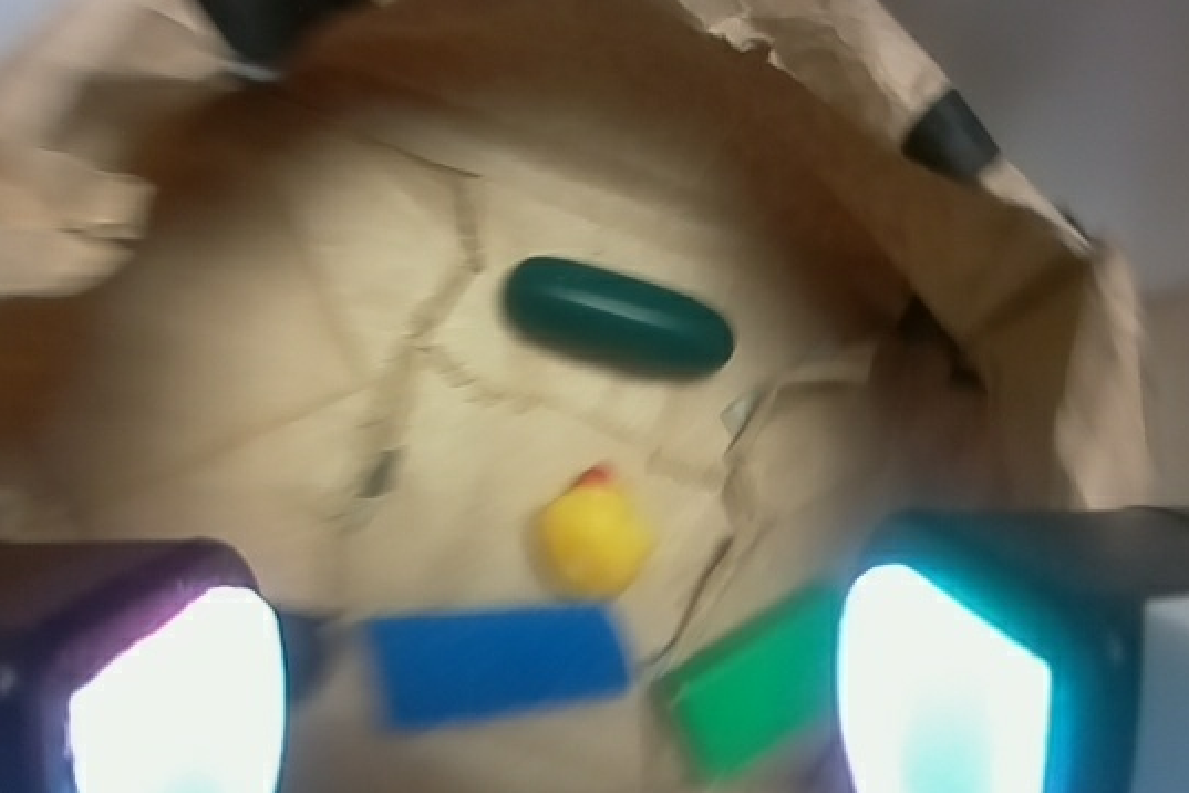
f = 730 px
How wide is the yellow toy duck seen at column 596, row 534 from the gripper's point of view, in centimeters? About 3.5 centimeters.
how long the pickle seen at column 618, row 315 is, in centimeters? About 7.4 centimeters.
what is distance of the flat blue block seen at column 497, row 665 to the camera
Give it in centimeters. About 20.1 centimeters.
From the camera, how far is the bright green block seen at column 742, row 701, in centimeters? About 20.5 centimeters.
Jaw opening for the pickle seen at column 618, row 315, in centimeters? About 2.8 centimeters.
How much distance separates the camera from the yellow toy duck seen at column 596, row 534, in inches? About 8.2 inches.
